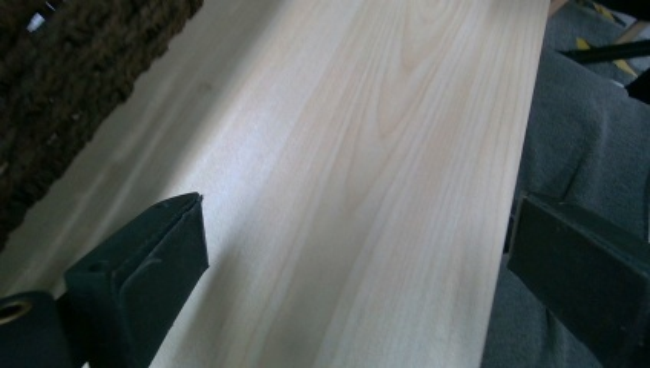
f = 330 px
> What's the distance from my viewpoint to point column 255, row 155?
5.5in
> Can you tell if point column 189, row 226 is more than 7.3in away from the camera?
nope
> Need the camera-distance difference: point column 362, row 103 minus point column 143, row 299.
3.8in
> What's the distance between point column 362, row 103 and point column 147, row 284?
4.8in
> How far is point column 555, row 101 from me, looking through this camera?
11.2in
